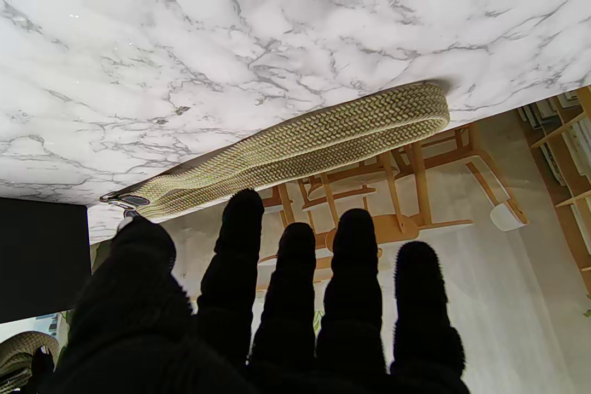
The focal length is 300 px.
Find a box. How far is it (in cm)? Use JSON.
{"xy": [9, 257], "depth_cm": 34.8}
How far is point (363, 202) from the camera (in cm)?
61.4
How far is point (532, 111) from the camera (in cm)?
54.7
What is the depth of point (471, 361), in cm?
49.4
